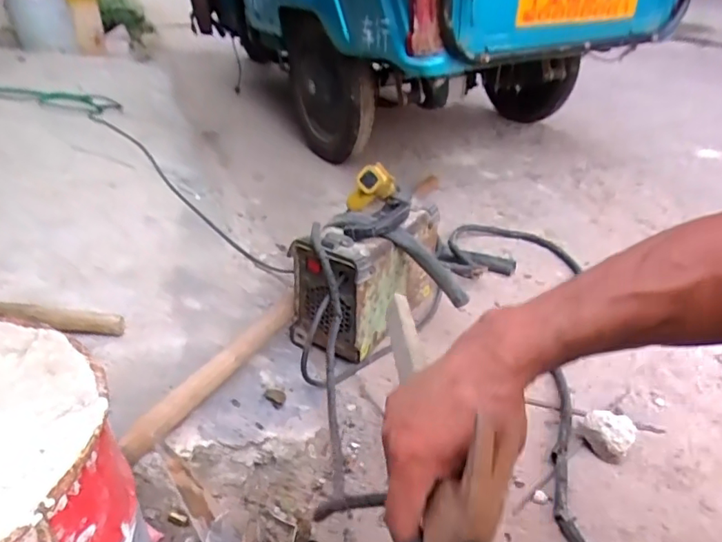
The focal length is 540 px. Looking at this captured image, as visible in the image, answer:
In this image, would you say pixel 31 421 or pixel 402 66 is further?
pixel 402 66

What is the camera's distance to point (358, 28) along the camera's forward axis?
147.7cm

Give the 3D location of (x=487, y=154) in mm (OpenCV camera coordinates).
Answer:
(433, -401, 1838)

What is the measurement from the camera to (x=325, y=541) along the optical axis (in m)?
0.642

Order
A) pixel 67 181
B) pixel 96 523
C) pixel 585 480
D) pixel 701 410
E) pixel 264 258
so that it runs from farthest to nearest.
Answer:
pixel 67 181 → pixel 264 258 → pixel 701 410 → pixel 585 480 → pixel 96 523

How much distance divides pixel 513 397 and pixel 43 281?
90.5cm

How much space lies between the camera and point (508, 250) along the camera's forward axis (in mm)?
1253

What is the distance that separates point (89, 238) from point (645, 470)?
1.046 meters

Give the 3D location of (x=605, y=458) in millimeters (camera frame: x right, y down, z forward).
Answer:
(330, 253, 715)

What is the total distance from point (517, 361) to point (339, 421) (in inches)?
19.83

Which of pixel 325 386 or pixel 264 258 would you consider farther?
pixel 264 258

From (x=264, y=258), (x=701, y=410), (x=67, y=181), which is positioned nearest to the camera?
(x=701, y=410)

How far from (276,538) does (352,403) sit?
9.11 inches

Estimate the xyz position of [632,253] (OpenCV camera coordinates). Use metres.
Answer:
(0.182, -0.012, 0.357)

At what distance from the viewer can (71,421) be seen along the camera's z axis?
32.0cm

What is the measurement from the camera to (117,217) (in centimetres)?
121.3

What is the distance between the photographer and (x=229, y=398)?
754 millimetres

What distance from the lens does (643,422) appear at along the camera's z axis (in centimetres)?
76.2

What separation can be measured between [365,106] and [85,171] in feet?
2.603

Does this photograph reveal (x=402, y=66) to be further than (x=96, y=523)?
Yes

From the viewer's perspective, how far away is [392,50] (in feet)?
4.244

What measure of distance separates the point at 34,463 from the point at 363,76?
57.60 inches

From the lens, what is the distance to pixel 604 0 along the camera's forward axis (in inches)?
47.95
